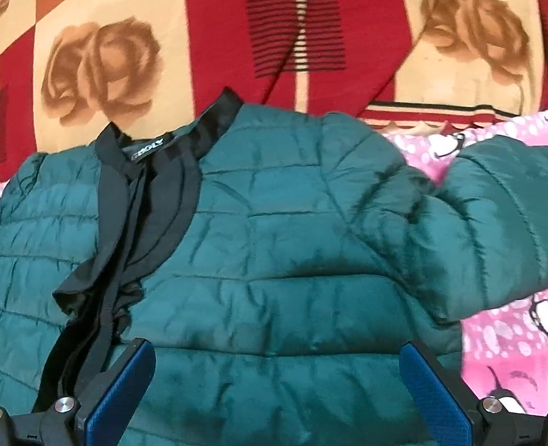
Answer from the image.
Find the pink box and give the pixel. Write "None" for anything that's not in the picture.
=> None
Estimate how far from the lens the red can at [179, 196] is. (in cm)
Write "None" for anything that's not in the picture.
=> None
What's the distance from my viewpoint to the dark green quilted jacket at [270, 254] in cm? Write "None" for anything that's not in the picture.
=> ~18.6 centimeters
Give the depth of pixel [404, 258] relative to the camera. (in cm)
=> ~15.9 centimeters
